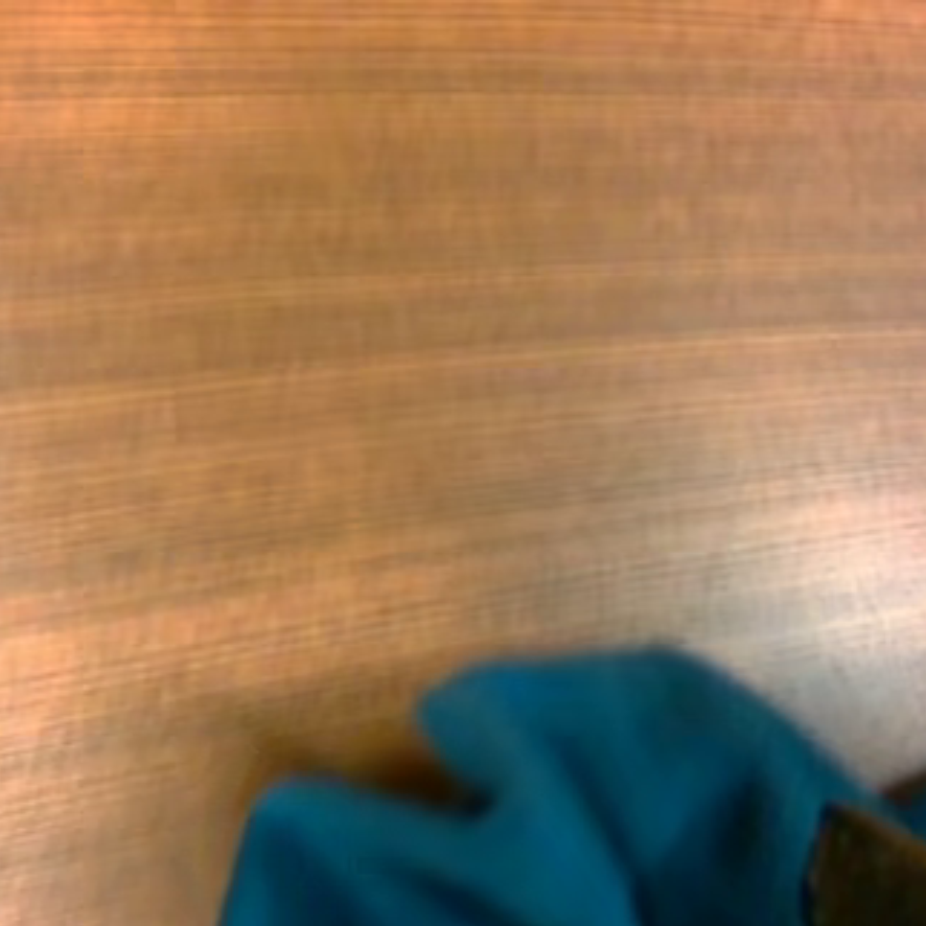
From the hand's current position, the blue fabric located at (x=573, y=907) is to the right.
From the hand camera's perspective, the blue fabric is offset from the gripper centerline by 7.5 centimetres down.
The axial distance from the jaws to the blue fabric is 5.9 centimetres.
